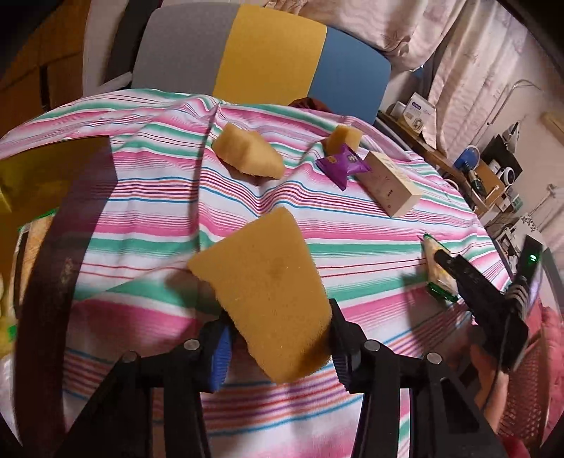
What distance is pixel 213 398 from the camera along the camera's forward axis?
0.094 metres

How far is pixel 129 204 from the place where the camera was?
158mm

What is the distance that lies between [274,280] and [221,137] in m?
0.182

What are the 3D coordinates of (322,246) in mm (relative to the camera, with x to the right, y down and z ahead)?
(39, 0, 194)

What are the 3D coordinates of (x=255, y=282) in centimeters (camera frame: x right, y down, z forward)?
(-1.1, 1.6, 9.4)

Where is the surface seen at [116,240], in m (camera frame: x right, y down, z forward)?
(-0.131, -0.004, 0.136)

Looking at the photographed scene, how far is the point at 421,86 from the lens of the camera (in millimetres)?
856

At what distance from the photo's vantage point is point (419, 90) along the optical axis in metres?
0.885

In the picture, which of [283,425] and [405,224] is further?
[405,224]

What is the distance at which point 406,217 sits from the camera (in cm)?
30.3

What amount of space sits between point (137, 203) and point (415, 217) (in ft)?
1.293

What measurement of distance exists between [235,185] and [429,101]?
1.376 m

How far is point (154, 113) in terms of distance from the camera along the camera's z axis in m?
0.266

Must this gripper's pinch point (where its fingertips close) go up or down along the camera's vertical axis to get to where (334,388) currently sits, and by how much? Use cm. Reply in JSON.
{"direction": "down", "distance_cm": 6.2}

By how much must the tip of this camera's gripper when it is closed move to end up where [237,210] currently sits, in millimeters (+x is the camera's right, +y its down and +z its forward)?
(-37, -66, 54)

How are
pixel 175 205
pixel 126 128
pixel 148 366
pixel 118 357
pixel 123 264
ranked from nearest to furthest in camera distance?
1. pixel 148 366
2. pixel 118 357
3. pixel 123 264
4. pixel 175 205
5. pixel 126 128

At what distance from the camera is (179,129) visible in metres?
0.235

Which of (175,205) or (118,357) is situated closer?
(118,357)

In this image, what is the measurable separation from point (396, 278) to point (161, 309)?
0.704 feet

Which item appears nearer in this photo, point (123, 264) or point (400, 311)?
point (123, 264)

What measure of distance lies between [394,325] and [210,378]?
167mm

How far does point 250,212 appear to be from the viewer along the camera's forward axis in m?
0.196

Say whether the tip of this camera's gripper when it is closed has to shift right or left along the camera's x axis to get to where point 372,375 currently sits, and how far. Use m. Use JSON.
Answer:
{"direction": "right", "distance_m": 0.032}

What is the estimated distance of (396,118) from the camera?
102.6 centimetres

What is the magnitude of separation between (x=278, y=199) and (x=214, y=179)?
6.4 cm

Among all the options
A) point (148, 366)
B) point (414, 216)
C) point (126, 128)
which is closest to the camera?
point (148, 366)

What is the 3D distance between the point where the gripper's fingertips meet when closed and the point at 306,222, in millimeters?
99
